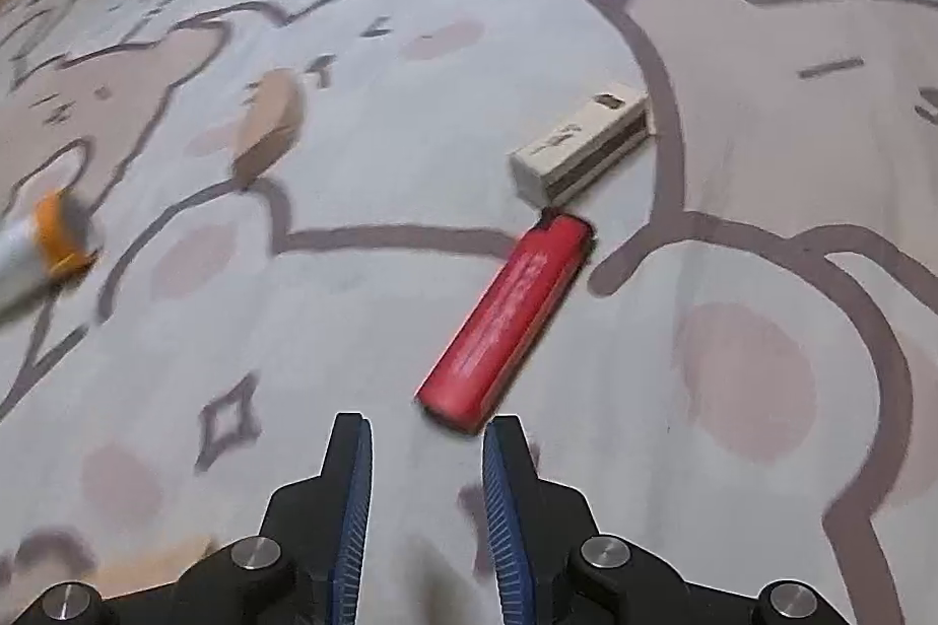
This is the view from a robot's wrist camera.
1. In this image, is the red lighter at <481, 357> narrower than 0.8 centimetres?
No.
